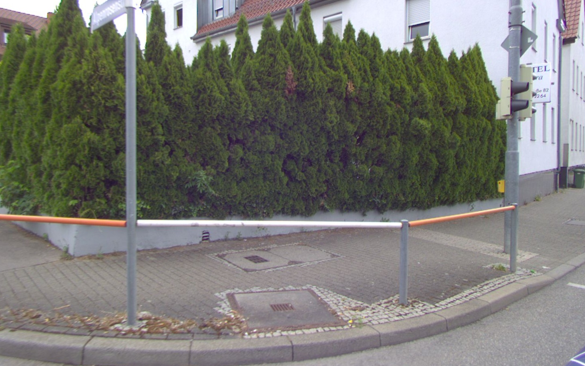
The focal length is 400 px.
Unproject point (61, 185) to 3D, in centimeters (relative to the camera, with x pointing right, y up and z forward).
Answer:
(-302, -4, 504)

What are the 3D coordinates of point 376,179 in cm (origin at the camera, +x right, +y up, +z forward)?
(162, 6, 792)

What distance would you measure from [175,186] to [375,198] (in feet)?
13.7

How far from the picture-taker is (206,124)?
578 cm

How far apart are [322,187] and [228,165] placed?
6.38 feet

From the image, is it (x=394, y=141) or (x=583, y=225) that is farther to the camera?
(x=583, y=225)

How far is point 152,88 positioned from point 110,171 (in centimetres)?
121

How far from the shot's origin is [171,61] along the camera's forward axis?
5.54 m

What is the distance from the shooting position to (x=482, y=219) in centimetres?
979

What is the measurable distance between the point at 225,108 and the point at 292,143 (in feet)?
4.41

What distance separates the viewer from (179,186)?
571 centimetres

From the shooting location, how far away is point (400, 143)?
8010 mm

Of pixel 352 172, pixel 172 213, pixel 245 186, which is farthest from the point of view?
pixel 352 172

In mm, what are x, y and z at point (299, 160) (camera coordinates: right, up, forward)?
(113, 368, 6877)

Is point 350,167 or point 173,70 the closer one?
point 173,70

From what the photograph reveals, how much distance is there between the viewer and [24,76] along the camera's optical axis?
17.9 feet

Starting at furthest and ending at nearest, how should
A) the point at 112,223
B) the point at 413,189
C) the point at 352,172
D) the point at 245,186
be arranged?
1. the point at 413,189
2. the point at 352,172
3. the point at 245,186
4. the point at 112,223

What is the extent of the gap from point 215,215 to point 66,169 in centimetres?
218

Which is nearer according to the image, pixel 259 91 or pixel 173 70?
pixel 173 70

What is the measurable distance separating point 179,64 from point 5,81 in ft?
10.3

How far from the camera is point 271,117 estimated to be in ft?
21.0

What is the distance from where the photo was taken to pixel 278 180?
260 inches

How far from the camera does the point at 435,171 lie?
8898 millimetres
